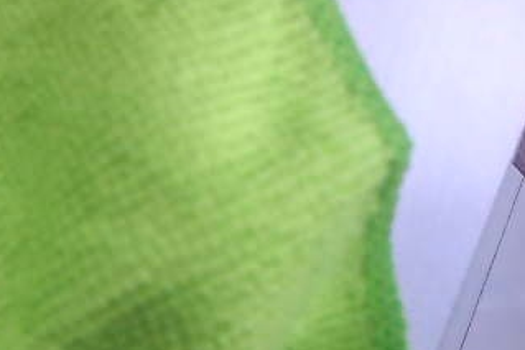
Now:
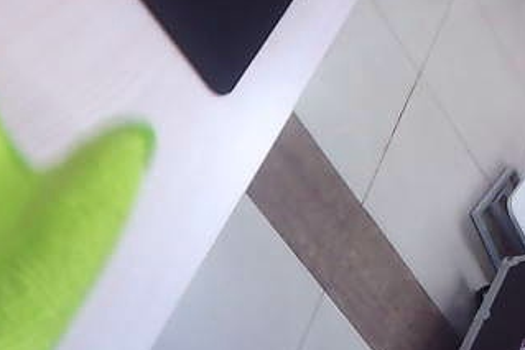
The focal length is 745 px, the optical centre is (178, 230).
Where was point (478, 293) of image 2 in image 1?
out of view
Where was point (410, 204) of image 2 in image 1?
out of view
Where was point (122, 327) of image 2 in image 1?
[437, 209]
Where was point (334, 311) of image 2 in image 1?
out of view
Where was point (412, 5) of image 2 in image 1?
out of view
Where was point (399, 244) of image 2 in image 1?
out of view
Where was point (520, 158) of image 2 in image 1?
out of view
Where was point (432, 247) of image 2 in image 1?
out of view
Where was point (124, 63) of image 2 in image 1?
out of view
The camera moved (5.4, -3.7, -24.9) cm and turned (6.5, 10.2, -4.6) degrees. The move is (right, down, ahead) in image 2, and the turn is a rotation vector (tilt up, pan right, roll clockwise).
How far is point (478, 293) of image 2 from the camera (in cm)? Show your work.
Match in image 1: out of view, so can't triangulate
Depth by eye ~ 238.6 cm
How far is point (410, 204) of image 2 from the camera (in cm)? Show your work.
Match in image 1: out of view, so can't triangulate
Depth by eye ~ 220.5 cm
